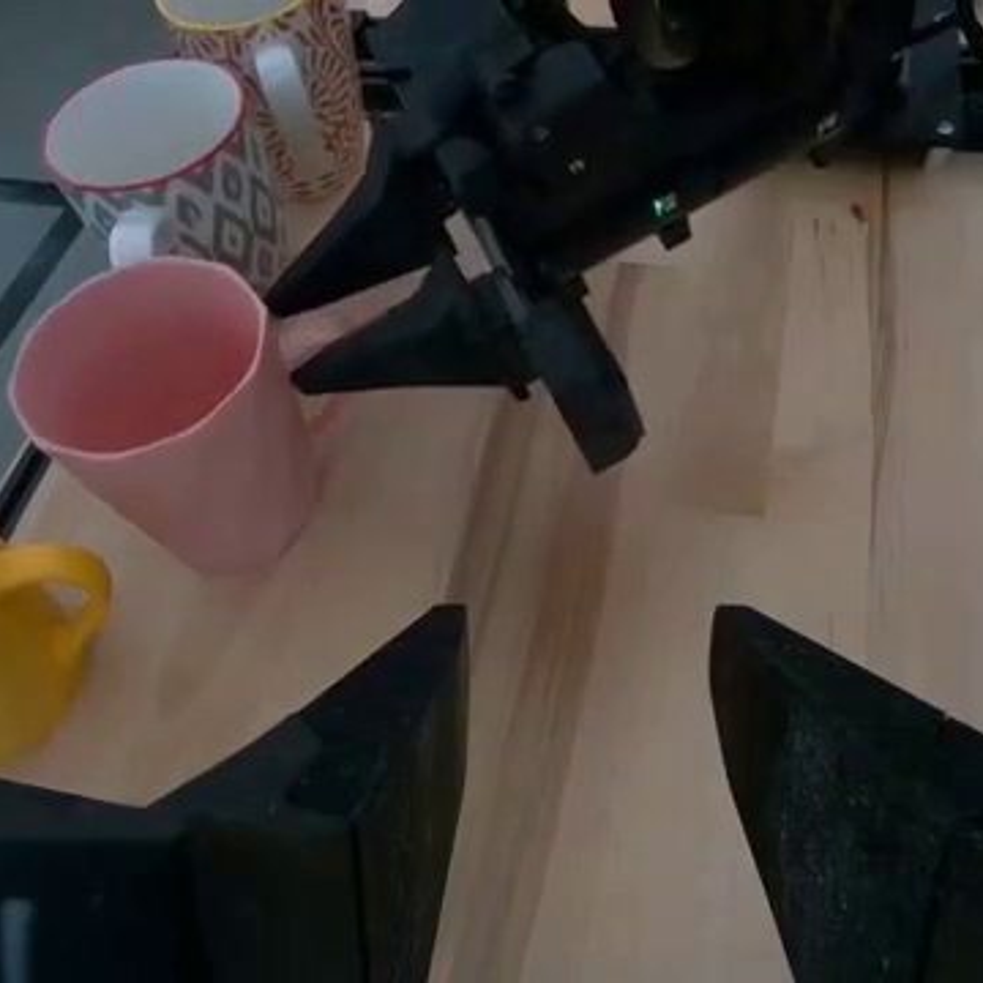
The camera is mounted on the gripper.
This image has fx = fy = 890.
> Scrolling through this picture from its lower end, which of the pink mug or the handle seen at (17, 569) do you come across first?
The handle.
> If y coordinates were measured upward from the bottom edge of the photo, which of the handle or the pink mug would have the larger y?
The pink mug.
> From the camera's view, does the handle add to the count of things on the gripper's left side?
Yes.
